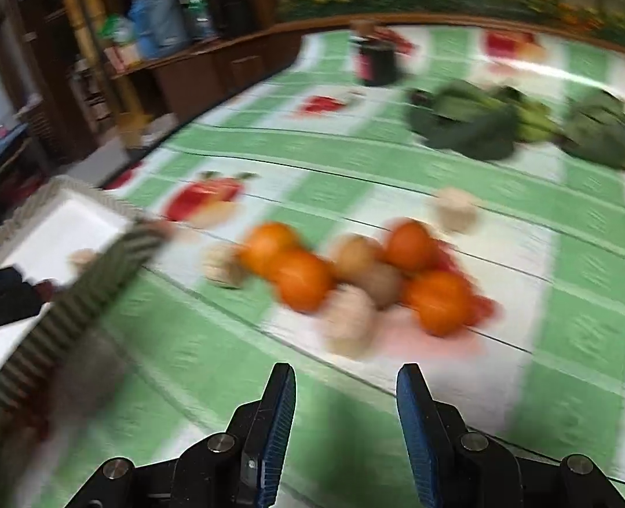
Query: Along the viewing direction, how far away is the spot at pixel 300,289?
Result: 17.7 centimetres.
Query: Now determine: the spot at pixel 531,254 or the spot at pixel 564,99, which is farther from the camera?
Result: The spot at pixel 564,99.
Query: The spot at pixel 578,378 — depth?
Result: 12.8 centimetres.
